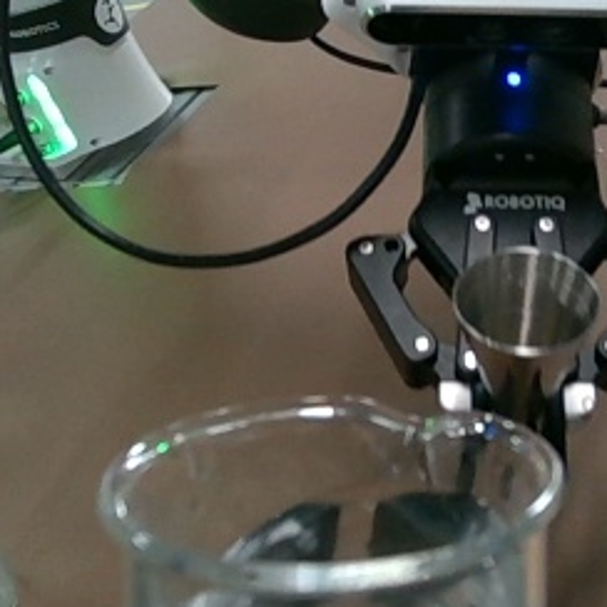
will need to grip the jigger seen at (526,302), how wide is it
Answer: Around 43 millimeters across.
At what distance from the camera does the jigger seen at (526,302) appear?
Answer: The depth is 308 millimeters.
